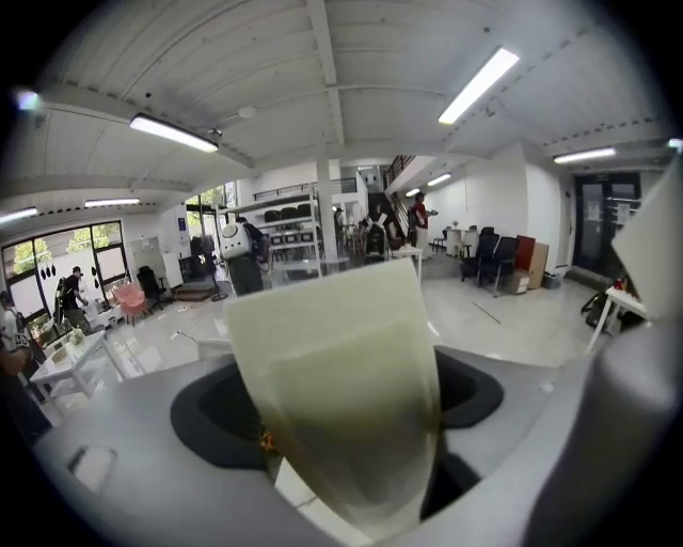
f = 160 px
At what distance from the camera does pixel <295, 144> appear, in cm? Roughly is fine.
It's roughly 246 cm from the lens.
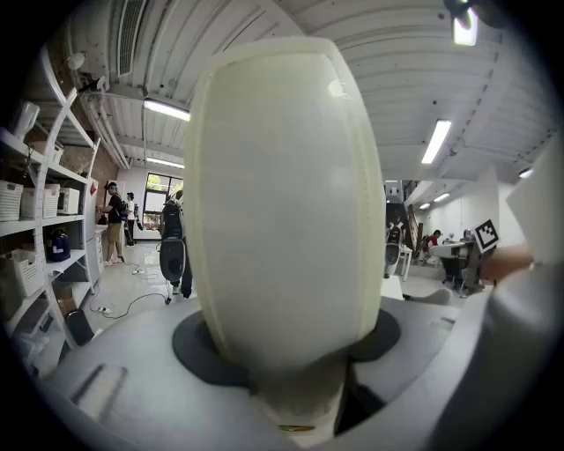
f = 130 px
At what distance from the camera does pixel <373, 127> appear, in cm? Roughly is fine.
It's roughly 174 cm from the lens.
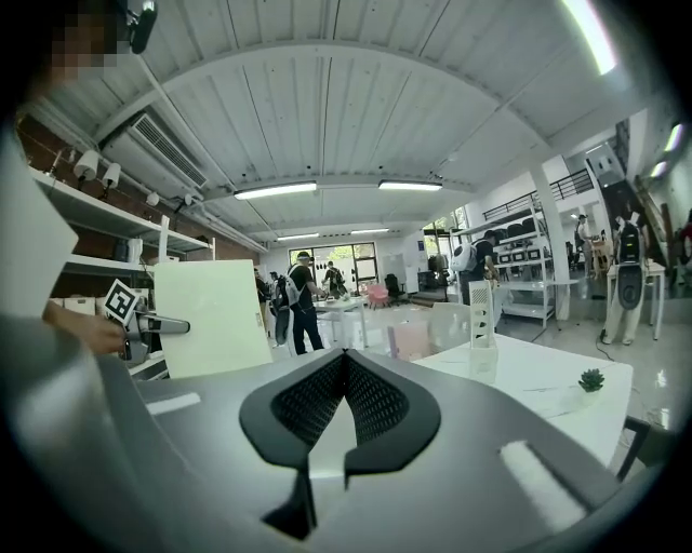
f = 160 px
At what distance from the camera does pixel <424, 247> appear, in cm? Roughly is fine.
It's roughly 563 cm from the lens.
